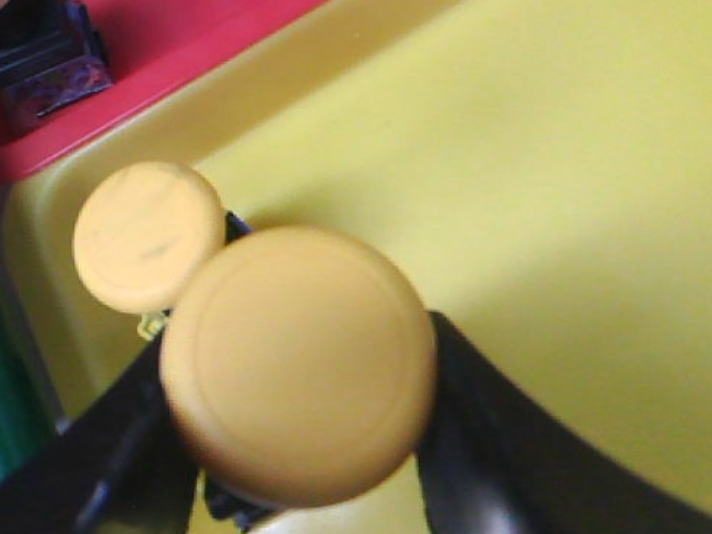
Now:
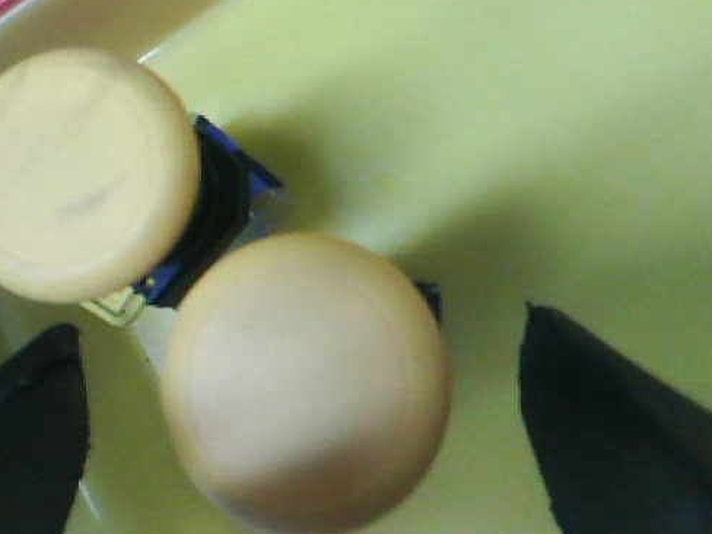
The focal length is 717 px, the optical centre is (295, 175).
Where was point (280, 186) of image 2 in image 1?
hidden
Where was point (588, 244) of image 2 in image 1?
[503, 315]
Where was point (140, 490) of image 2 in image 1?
hidden
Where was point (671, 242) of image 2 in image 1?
[562, 316]
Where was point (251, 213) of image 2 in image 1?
hidden
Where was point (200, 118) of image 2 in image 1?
[230, 213]
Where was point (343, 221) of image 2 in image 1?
hidden
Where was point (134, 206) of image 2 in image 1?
[186, 255]
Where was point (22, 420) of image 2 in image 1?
on the gripper
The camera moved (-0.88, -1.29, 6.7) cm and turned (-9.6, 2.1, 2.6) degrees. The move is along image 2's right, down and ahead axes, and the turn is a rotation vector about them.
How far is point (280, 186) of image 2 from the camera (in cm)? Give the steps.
In image 1: hidden, so can't triangulate
Depth ≈ 16.4 cm
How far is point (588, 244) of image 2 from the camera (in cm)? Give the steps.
In image 1: (503, 315)
Lens distortion: small
With the camera's turn undone = (503, 315) rotated by (9.6, -2.1, -2.6) degrees = (475, 184)
Shift in x = 475 - 588 = -113 px
Pixels from centre = 475 - 295 = 180 px
Depth = (focal length · move right - pixels from centre · move ahead) / shift = (717 · (-0.88) - 180 · 6.7) / (-113) = (-630.96 - 1206) / (-113) = -1836.96 / (-113) = 16.3 cm
